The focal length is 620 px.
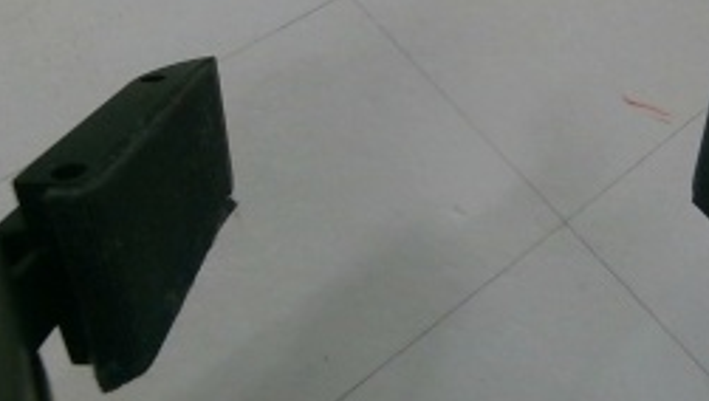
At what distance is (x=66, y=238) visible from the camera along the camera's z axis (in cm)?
7.3

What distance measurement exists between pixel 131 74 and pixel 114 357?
111 millimetres

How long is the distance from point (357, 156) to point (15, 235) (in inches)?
3.58

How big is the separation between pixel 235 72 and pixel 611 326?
0.116 m

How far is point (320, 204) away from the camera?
152 millimetres

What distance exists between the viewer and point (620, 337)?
0.131 metres

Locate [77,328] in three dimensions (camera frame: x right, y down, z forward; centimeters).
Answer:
(-3.3, 1.5, 7.8)

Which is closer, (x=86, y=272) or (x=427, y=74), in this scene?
(x=86, y=272)

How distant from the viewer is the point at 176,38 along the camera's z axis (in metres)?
0.177

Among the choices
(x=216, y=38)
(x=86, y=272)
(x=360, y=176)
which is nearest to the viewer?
(x=86, y=272)

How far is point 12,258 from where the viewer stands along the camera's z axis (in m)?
0.076

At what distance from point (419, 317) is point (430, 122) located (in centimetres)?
5.1

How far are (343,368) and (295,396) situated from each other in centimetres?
1.1

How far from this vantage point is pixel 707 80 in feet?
0.511

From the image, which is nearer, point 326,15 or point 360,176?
point 360,176

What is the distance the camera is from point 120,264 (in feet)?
0.249

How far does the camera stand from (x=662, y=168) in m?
0.147

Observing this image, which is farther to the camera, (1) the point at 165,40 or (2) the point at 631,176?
(1) the point at 165,40

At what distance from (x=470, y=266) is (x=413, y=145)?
3.5 cm

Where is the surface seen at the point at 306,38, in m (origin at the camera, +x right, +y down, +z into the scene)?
(-0.013, -0.046, 0.173)

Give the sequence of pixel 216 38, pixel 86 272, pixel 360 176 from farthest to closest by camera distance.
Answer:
pixel 216 38 > pixel 360 176 > pixel 86 272

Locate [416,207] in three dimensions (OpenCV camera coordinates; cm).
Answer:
(1.5, 0.2, 14.9)

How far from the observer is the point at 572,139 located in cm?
15.3
